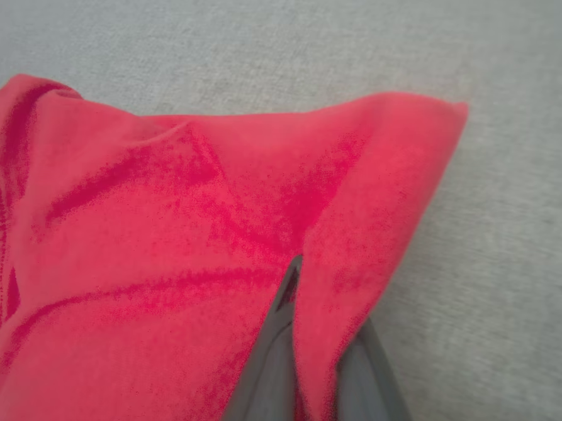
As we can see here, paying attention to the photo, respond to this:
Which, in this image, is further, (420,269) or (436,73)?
(436,73)

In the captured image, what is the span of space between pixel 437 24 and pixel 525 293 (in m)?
0.108

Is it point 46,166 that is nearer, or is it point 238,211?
point 238,211

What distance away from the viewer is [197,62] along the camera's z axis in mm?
165

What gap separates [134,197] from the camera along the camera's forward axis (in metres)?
0.130

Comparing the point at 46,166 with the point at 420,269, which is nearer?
the point at 420,269

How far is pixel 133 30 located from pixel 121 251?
15.0 centimetres

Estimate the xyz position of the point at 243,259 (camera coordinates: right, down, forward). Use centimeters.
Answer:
(-1.3, 1.7, 10.8)

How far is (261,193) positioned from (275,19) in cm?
10.2

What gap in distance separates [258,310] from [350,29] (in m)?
0.123

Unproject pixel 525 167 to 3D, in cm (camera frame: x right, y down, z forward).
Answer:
(7.5, -1.4, 8.9)

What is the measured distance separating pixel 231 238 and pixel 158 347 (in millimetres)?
43

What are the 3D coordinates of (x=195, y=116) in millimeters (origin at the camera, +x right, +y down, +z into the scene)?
(-37, -40, 142)

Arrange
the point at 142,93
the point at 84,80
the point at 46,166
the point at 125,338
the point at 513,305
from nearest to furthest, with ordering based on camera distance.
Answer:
the point at 513,305 → the point at 125,338 → the point at 46,166 → the point at 142,93 → the point at 84,80

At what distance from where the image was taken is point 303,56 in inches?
5.52

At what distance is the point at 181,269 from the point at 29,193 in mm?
83

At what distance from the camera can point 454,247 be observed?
8.8cm

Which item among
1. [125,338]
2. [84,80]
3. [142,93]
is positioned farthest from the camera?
[84,80]

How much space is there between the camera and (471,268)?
84 mm

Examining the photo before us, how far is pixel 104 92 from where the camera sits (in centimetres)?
18.6

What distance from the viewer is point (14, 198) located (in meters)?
0.148

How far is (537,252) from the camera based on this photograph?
3.11 inches

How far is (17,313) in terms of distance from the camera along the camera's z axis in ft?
0.426
